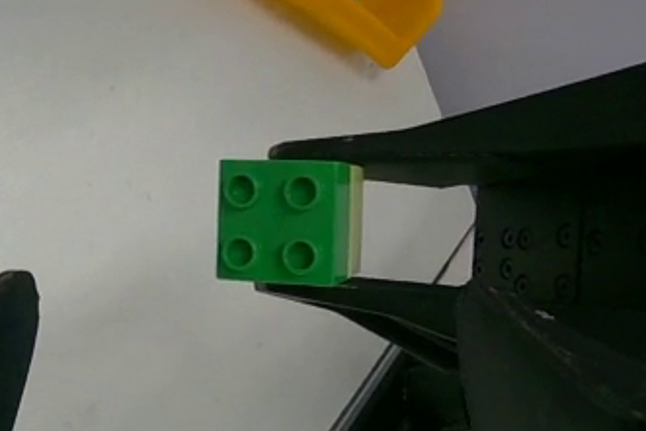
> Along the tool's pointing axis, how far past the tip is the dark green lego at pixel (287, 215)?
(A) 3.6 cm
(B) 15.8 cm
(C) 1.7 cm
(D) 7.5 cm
A
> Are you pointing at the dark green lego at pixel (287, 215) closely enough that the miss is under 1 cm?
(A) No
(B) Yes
A
